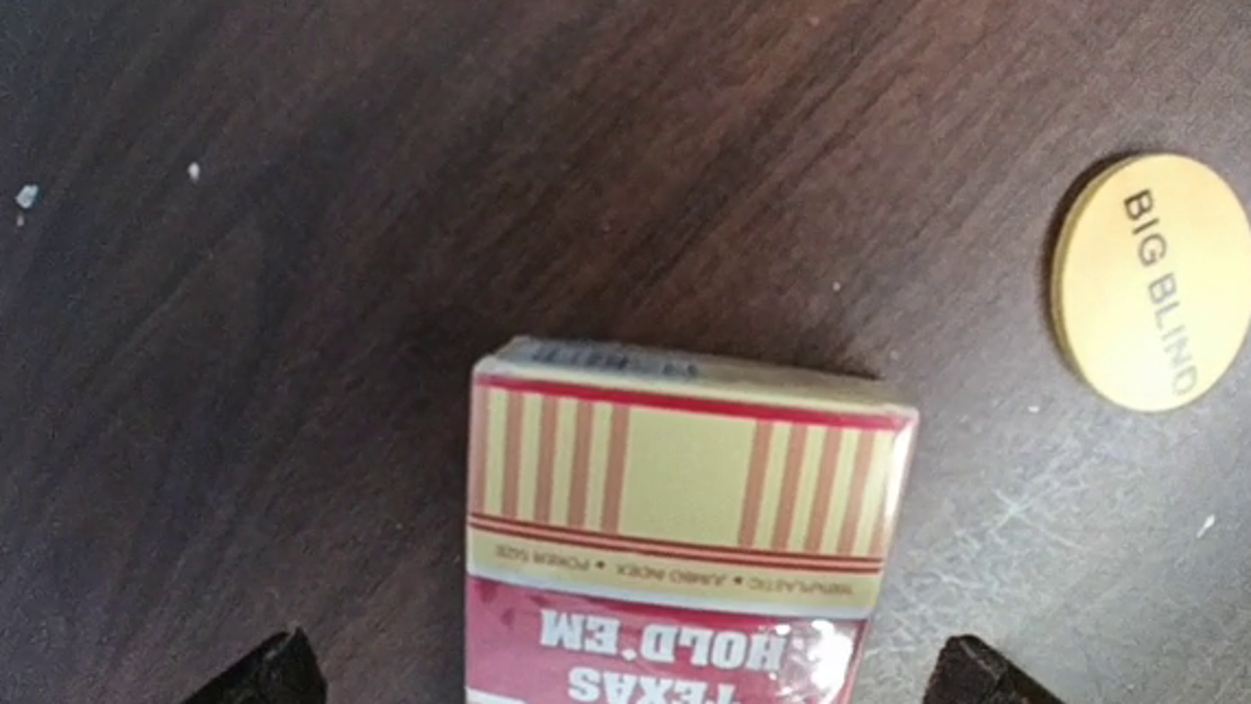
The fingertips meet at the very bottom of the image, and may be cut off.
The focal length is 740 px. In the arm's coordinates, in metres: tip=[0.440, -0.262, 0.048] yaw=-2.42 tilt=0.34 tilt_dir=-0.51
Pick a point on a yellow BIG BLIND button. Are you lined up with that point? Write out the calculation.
Yellow BIG BLIND button: at (1153, 254)
Going straight down, the gripper lands at: (635, 633)
Gap right in the image ≈ 0.092 m
Gap up in the image ≈ 0.061 m
Image right, in the arm's axes = (cos(yaw), sin(yaw)) = (cos(-2.42), sin(-2.42)) = (-0.751, -0.661)
Image up, in the arm's axes = (-sin(yaw), cos(yaw)) = (0.661, -0.751)
Move = gap right * image right + gap up * image up = 0.092 * (-0.751, -0.661) + 0.061 * (0.661, -0.751) = (-0.029, -0.107) m
Target = tip + move = (0.440, -0.262) + (-0.029, -0.107) = (0.411, -0.369) m
Distance to move = sqrt((-0.029)^2 + (-0.107)^2) = 0.111 m
Lined up (within 0.02 m)? 0.111 >= 0.02, so no
